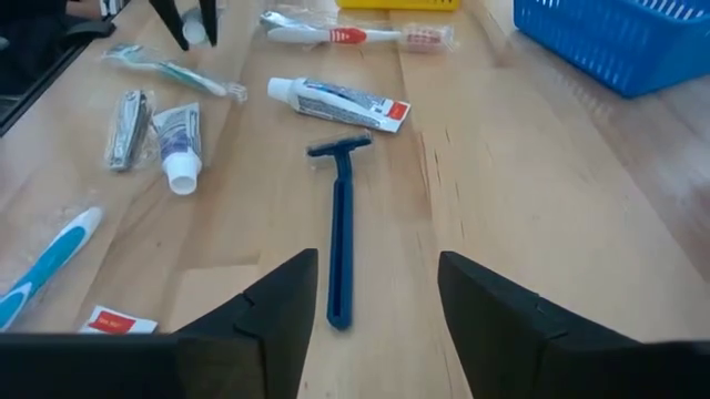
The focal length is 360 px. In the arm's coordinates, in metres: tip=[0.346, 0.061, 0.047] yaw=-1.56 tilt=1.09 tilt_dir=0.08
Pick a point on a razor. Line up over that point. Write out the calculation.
Razor: at (338, 233)
Spot straight below the gripper: (394, 339)
Gap right in the picture ~ -0.024 m
Gap up in the picture ~ 0.053 m
Picture right, in the arm's axes = (cos(yaw), sin(yaw)) = (cos(-1.56), sin(-1.56)) = (0.011, -1.000)
Picture up, in the arm's axes = (-sin(yaw), cos(yaw)) = (1.000, 0.011)
Move = gap right * picture right + gap up * picture up = -0.024 * (0.011, -1.000) + 0.053 * (1.000, 0.011) = (0.053, 0.025) m
Goal = tip + move = (0.346, 0.061) + (0.053, 0.025) = (0.399, 0.086) m
Distance to move = sqrt(0.053**2 + 0.025**2) = 0.059 m
Lined up before moving (within 0.02 m)? 0.059 >= 0.02, so no
